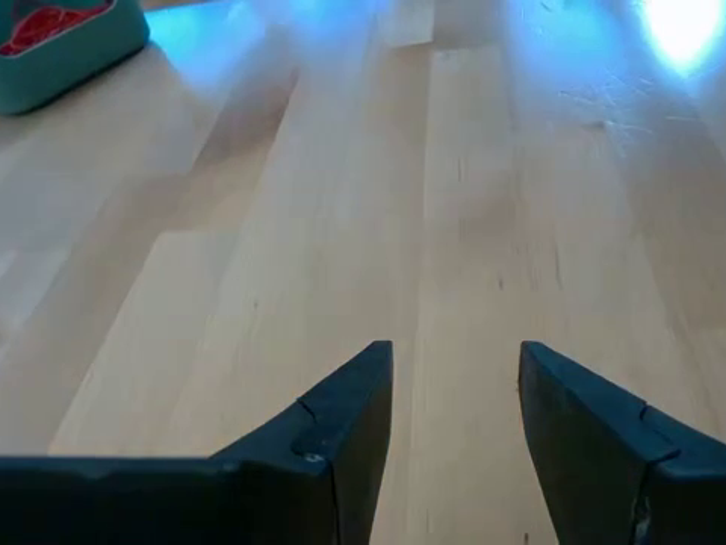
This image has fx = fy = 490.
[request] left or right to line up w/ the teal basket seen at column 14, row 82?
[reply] left
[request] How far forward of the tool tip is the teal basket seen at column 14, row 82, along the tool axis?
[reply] 27 centimeters
